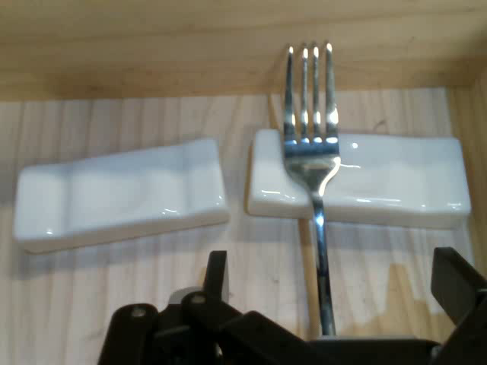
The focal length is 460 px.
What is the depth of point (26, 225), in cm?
22.6
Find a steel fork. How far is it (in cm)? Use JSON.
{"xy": [312, 153], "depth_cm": 22.3}
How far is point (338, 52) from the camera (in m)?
0.226
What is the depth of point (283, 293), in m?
0.229
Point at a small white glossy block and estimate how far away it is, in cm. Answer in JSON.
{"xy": [117, 197], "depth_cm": 22.9}
